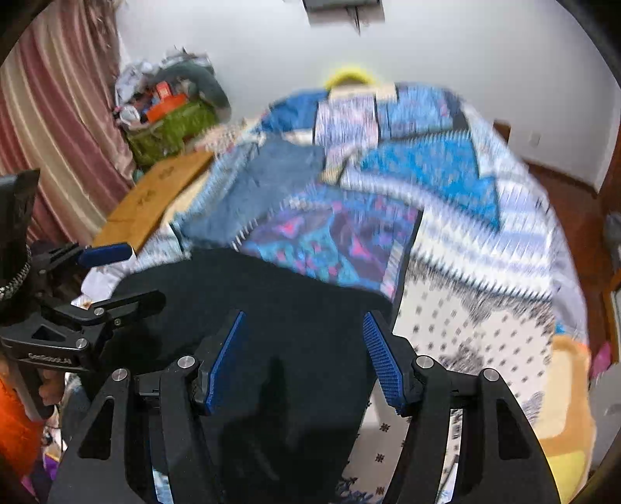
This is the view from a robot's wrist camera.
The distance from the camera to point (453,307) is 226 mm.
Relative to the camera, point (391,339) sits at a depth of 87 mm.
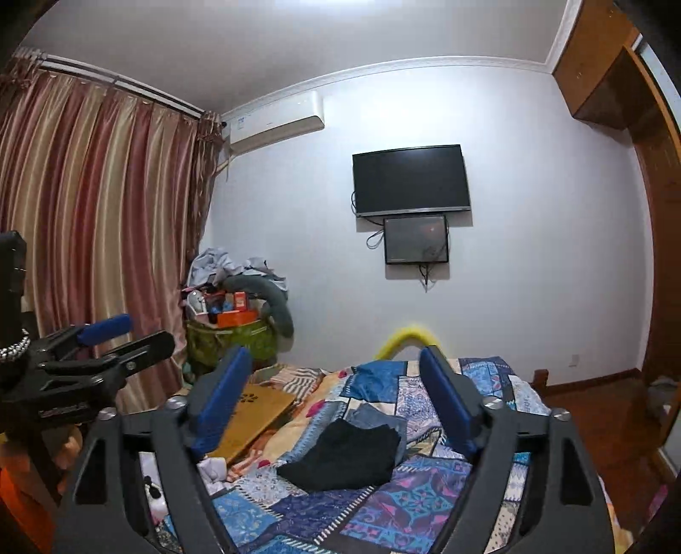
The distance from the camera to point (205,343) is 1657 mm.
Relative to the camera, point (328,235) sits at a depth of 1792 mm.
